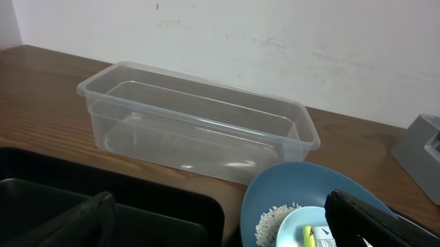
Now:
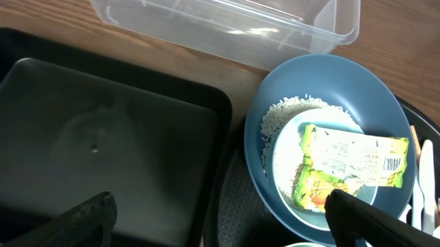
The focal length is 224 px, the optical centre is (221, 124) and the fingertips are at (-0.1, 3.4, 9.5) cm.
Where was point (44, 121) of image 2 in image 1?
out of view
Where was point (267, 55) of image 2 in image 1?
[244, 169]
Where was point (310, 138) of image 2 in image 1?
[311, 243]
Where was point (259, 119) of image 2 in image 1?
[253, 229]
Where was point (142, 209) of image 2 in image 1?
out of view
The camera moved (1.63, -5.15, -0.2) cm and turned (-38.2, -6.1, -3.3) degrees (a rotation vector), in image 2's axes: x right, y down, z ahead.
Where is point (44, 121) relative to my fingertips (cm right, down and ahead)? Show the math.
Same point in image 1: out of view, so can't triangulate
Estimated depth ≈ 25.0 cm
Right of the camera ≈ -20.1 cm
Down from the camera ≈ -0.3 cm
From the fingertips = (right, down, depth) - fingertips = (-20.1, -0.3, 25.0) - (-0.1, 3.4, 9.5) = (-20.0, -3.7, 15.5) cm
Between the fingers? no
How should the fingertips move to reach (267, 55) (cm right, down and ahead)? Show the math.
Same point in image 1: (244, 169)
Lens distortion: small
Without the rotation = (244, 169) rotated by (38.2, 6.1, 3.3) degrees = (275, 12)
Disparity in y = 12 - 55 = -43 px
Pixels from centre = 12 - 124 = -112 px
Depth = (focal length * move down - pixels from centre * move ahead) / disparity = (224 * (-5.15) - (-112) * (-0.2)) / (-43) = (-1153.6 - 22.4) / (-43) = -1176 / (-43) = 27.3 cm
Right of the camera = (x - centre x) * depth / focal length = (267 - 221) * 27.3 / 224 = 5.6 cm
Down from the camera = (y - centre y) * depth / focal length = (55 - 124) * 27.3 / 224 = -8.4 cm
From the fingertips = (right, down, depth) - fingertips = (5.6, -8.4, 27.3) - (-0.1, 3.4, 9.5) = (5.7, -11.8, 17.8) cm
Between the fingers? no
